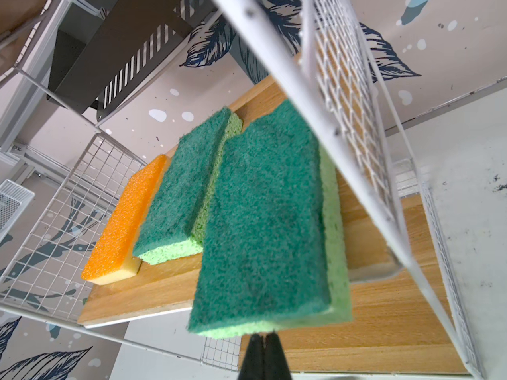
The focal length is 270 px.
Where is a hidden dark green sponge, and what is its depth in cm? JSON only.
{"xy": [264, 259], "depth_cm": 10.6}
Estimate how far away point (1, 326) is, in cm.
54.6
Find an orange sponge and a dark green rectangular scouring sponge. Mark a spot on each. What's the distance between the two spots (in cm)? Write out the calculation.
Orange sponge: pixel (112, 265), depth: about 21.3 cm
Dark green rectangular scouring sponge: pixel (171, 239), depth: about 16.7 cm
Offset in the image plane: about 6.8 cm
Depth offset = 21.3 - 16.7 = 4.6 cm
Distance = sqrt(offset in the image plane^2 + depth offset^2) = sqrt(6.8^2 + 4.6^2) = 8.2 cm
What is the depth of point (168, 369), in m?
0.500
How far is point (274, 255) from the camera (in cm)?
10.4
